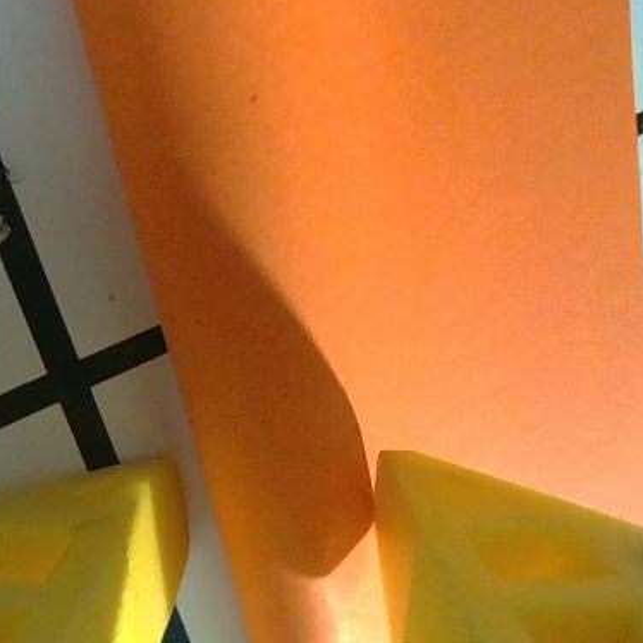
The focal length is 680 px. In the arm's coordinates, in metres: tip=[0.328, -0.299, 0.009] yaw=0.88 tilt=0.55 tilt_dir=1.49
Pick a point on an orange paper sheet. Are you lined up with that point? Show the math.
Orange paper sheet: at (398, 128)
Where the gripper would land: (266, 482)
Error right in the image ≈ 0.018 m
Error up in the image ≈ 0.049 m
Image right, in the arm's axes = (cos(yaw), sin(yaw)) = (cos(0.88), sin(0.88)) = (0.637, 0.771)
Image up, in the arm's axes = (-sin(yaw), cos(yaw)) = (-0.771, 0.637)
Move = error right * image right + error up * image up = 0.018 * (0.637, 0.771) + 0.049 * (-0.771, 0.637) = (-0.026, 0.045) m
Target = tip + move = (0.328, -0.299) + (-0.026, 0.045) = (0.302, -0.254) m
Distance to move = sqrt((-0.026)^2 + 0.045^2) = 0.052 m
Lined up (within 0.02 m)? 0.052 >= 0.02, so no
